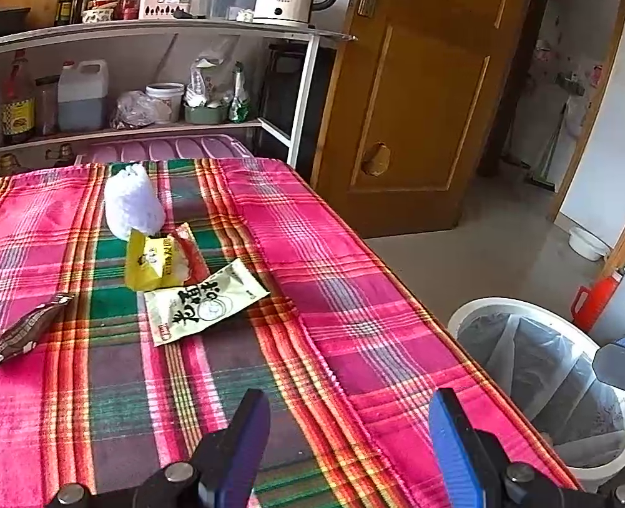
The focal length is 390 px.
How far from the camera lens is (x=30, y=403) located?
0.537 ft

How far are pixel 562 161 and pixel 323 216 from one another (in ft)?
12.179

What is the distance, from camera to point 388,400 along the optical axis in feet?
0.701

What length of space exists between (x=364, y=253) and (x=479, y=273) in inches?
49.21

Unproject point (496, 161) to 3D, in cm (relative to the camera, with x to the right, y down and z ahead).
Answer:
(144.8, -77.8, 277.9)

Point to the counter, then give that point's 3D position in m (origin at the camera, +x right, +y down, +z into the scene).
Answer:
(40, 430), at (-0.149, 0.087, 0.151)

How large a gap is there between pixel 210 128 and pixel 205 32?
0.376 meters

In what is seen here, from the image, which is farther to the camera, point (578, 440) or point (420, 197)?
point (420, 197)

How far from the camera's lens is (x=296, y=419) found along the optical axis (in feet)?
0.632

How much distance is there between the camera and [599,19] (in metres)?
2.075

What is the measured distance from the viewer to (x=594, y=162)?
195.3cm

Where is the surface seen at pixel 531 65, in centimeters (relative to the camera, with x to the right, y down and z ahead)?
(178.4, -167.0, 259.4)

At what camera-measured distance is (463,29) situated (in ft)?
3.748

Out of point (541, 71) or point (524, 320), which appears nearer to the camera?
point (524, 320)

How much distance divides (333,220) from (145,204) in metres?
0.193

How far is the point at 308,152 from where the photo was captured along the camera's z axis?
1274mm

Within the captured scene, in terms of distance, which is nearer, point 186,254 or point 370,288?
point 186,254

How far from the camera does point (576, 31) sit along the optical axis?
2.415m
